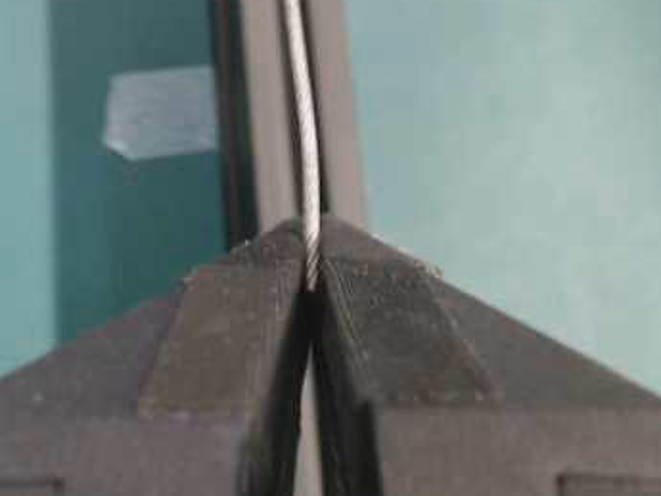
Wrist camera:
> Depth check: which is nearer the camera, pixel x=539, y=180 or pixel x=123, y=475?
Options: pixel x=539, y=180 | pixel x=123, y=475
pixel x=123, y=475
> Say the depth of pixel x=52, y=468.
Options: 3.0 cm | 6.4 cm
6.4 cm
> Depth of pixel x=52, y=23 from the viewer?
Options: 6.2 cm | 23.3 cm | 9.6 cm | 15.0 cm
23.3 cm
